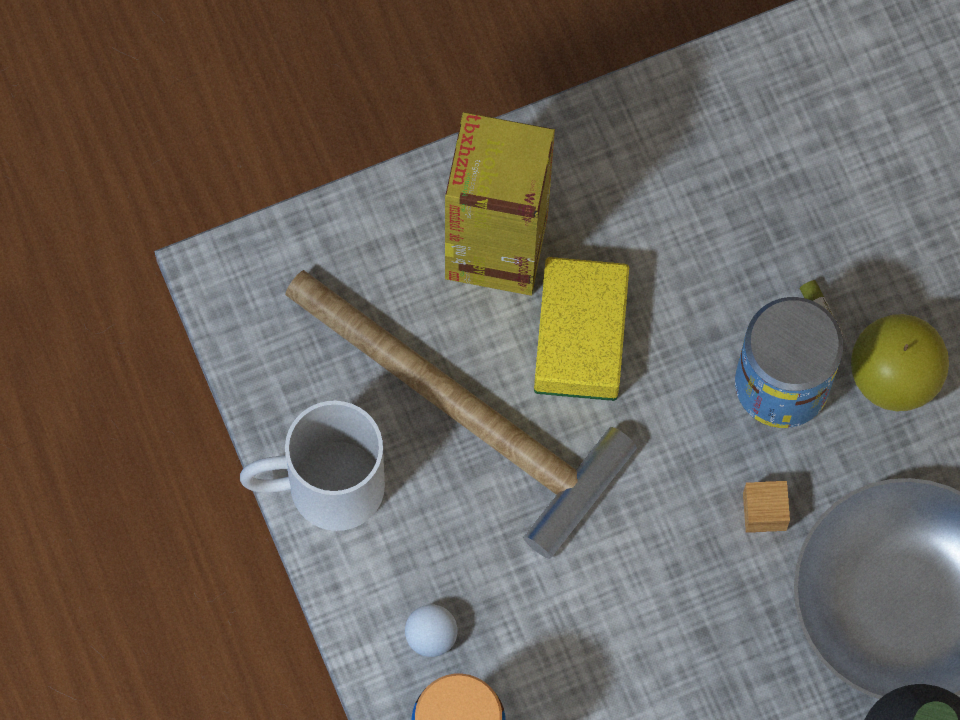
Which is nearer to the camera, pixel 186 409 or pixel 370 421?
pixel 370 421

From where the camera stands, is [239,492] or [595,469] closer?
[595,469]

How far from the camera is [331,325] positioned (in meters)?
2.962

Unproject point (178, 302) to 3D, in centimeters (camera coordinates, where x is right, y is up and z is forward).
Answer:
(-23.6, 4.5, 298.6)

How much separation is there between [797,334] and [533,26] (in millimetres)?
1055

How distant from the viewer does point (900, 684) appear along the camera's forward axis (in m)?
2.883

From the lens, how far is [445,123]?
382.4cm

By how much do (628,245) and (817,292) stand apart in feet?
0.503

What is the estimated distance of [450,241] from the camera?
290.2 cm

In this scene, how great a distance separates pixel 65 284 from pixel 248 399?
84.7 centimetres

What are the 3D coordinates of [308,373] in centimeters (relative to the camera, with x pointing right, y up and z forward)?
(-13.3, -1.0, 296.9)

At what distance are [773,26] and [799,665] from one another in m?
0.523

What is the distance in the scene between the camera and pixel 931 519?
2.923m

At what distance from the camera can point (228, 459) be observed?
12.205 feet

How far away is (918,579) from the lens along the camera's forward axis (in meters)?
2.922

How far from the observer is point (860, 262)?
300.0 centimetres
